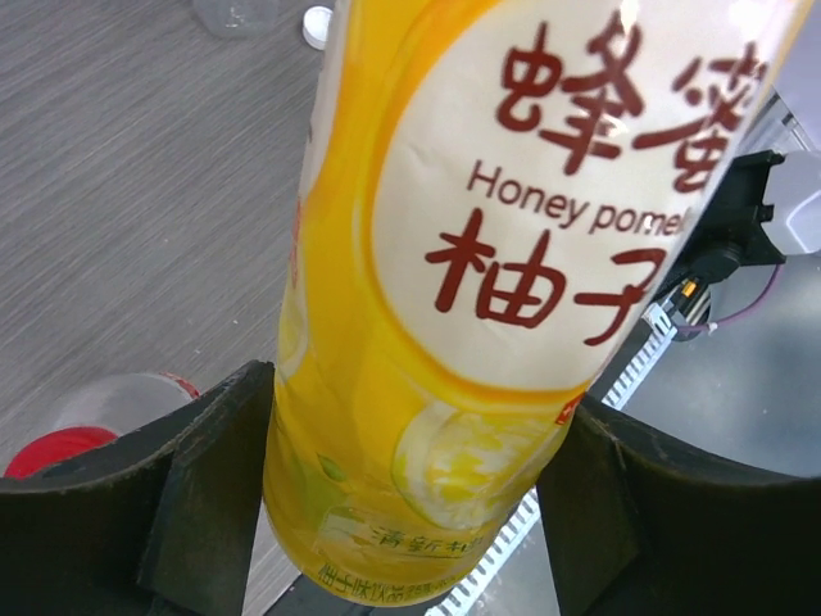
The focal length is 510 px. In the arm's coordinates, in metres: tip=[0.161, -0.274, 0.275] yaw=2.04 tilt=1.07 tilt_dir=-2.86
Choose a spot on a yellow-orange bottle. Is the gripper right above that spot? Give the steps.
Yellow-orange bottle: at (517, 157)
Where the gripper would land: (400, 372)
Gap right in the picture ≈ -0.014 m (as if seen from straight overhead; perspective puts the point's pixel right of the landing spot)
Gap up in the picture ≈ 0.023 m
Picture right, in the arm's axes = (cos(yaw), sin(yaw)) = (cos(2.04), sin(2.04)) = (-0.452, 0.892)
Picture up, in the arm's axes = (-sin(yaw), cos(yaw)) = (-0.892, -0.452)
Move = gap right * picture right + gap up * picture up = -0.014 * (-0.452, 0.892) + 0.023 * (-0.892, -0.452) = (-0.014, -0.023) m
Target = tip + move = (0.161, -0.274) + (-0.014, -0.023) = (0.147, -0.297) m
Length of the move = sqrt((-0.014)^2 + (-0.023)^2) = 0.027 m
Lined up (within 0.02 m)? 0.027 >= 0.02, so no
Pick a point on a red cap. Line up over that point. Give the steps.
Red cap: at (64, 443)
Where the gripper would land: (400, 372)
Gap right in the picture ≈ -0.092 m
Gap up in the picture ≈ -0.021 m
Picture right, in the arm's axes = (cos(yaw), sin(yaw)) = (cos(2.04), sin(2.04)) = (-0.452, 0.892)
Picture up, in the arm's axes = (-sin(yaw), cos(yaw)) = (-0.892, -0.452)
Move = gap right * picture right + gap up * picture up = -0.092 * (-0.452, 0.892) + (-0.021) * (-0.892, -0.452) = (0.060, -0.073) m
Target = tip + move = (0.161, -0.274) + (0.060, -0.073) = (0.221, -0.347) m
Length of the move = sqrt(0.060^2 + (-0.073)^2) = 0.094 m
Already lined up (within 0.02 m)? 0.094 >= 0.02, so no
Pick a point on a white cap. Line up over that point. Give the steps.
White cap: at (314, 22)
Where the gripper would land: (400, 372)
Gap right in the picture ≈ 0.003 m
Gap up in the picture ≈ 0.298 m
Picture right, in the arm's axes = (cos(yaw), sin(yaw)) = (cos(2.04), sin(2.04)) = (-0.452, 0.892)
Picture up, in the arm's axes = (-sin(yaw), cos(yaw)) = (-0.892, -0.452)
Move = gap right * picture right + gap up * picture up = 0.003 * (-0.452, 0.892) + 0.298 * (-0.892, -0.452) = (-0.267, -0.132) m
Target = tip + move = (0.161, -0.274) + (-0.267, -0.132) = (-0.106, -0.406) m
Length of the move = sqrt((-0.267)^2 + (-0.132)^2) = 0.298 m
Already lined up (within 0.02 m)? 0.298 >= 0.02, so no
